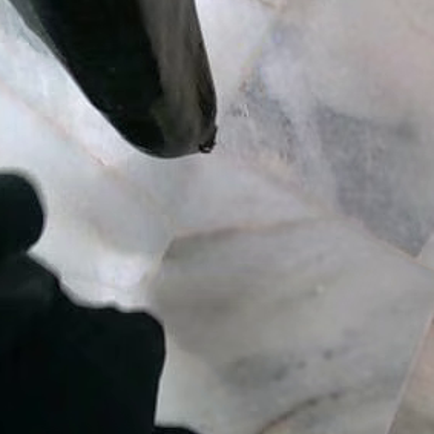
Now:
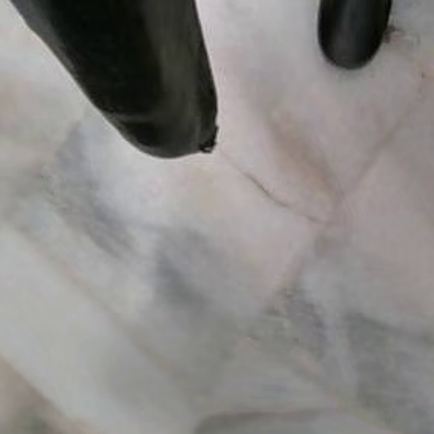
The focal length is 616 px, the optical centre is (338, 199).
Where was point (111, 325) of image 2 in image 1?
[57, 141]
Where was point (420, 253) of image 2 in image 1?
[387, 37]
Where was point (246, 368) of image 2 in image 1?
[212, 178]
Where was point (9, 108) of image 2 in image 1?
out of view
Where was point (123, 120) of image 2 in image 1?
on the gripper
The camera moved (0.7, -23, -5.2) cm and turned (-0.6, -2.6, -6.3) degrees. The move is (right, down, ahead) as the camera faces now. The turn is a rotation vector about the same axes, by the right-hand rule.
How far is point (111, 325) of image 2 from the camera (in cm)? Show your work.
Same point in image 1: (57, 141)
Lens distortion: small
Without the rotation = (57, 141) rotated by (0.6, 2.6, 6.3) degrees = (98, 107)
Disparity in y = 107 - 325 = -218 px
Pixels from centre = 107 - 199 = -92 px
Depth = (focal length * move down - pixels from centre * move ahead) / disparity = (616 * (-23) - (-92) * (-5.2)) / (-218) = (-14168 - 478.4) / (-218) = -14646.4 / (-218) = 67.2 cm
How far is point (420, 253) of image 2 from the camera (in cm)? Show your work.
Same point in image 1: (387, 37)
Lens distortion: small
Without the rotation = (387, 37) rotated by (0.6, 2.6, 6.3) degrees = (433, 37)
Disparity in y = 37 - 253 = -216 px
Pixels from centre = 37 - 199 = -162 px
Depth = (focal length * move down - pixels from centre * move ahead) / disparity = (616 * (-23) - (-162) * (-5.2)) / (-216) = (-14168 - 842.4) / (-216) = -15010.4 / (-216) = 69.5 cm
